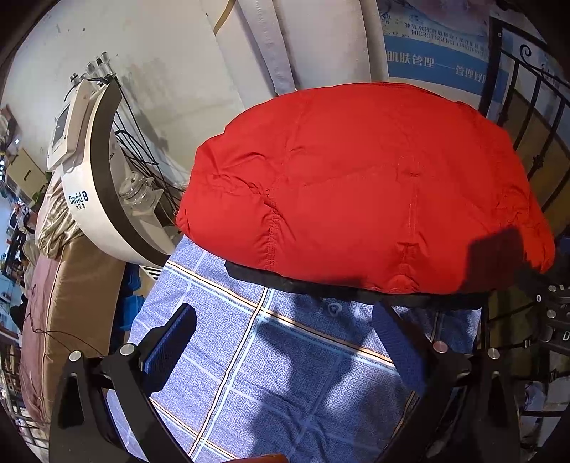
What's the range from the camera to the checked blue cloth at pixel [270, 356]? Tell me briefly.
Answer: Estimated at 330 mm.
